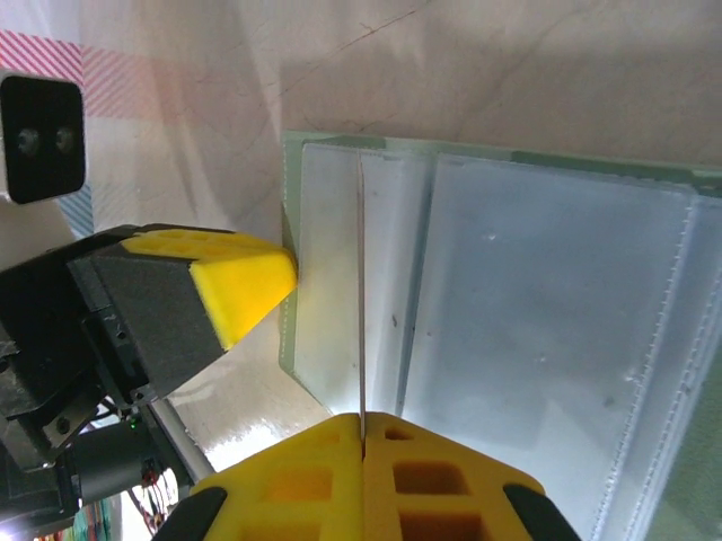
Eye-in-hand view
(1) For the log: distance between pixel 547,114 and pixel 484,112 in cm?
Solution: 1.7 centimeters
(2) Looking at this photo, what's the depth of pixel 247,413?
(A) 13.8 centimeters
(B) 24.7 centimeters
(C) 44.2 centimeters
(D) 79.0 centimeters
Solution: B
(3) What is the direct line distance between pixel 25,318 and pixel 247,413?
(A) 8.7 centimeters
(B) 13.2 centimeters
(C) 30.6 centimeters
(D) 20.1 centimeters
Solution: B
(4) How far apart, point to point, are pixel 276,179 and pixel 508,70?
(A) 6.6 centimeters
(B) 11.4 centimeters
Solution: B
